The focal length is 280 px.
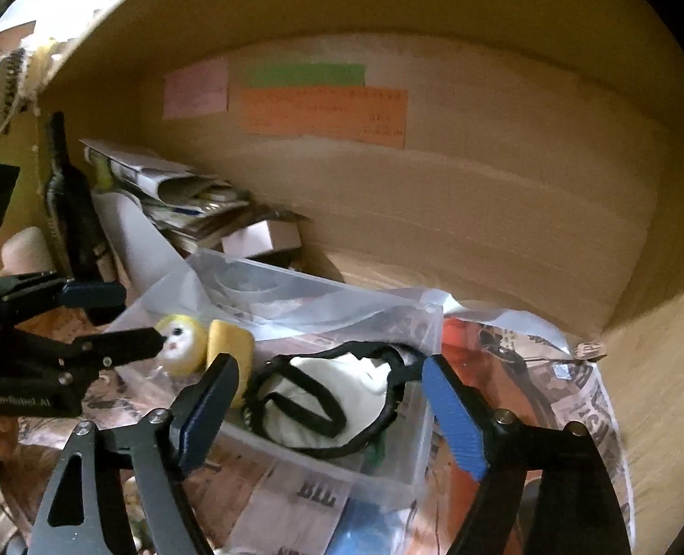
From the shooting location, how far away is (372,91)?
0.248 metres

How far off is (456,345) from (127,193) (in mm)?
450

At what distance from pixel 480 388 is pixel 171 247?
379mm

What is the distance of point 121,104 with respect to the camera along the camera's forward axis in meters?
0.312

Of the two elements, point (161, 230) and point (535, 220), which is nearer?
point (535, 220)

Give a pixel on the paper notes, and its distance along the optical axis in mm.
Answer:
(323, 112), 278 mm

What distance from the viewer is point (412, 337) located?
0.857 feet

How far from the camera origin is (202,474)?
0.156 m

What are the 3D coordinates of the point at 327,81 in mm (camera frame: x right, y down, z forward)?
(-13, -216, 257)

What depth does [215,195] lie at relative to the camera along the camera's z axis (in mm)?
326

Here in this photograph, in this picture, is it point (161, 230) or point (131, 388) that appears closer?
point (131, 388)

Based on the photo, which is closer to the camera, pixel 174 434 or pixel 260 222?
pixel 174 434

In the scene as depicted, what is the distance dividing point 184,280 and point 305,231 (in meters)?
0.165

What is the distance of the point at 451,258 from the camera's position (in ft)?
1.011

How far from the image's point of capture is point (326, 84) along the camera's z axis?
0.259 meters

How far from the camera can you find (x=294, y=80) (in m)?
0.267

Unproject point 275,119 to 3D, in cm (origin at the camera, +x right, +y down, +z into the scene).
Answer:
(-7.9, -19.4, 30.0)

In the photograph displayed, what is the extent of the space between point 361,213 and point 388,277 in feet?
0.284
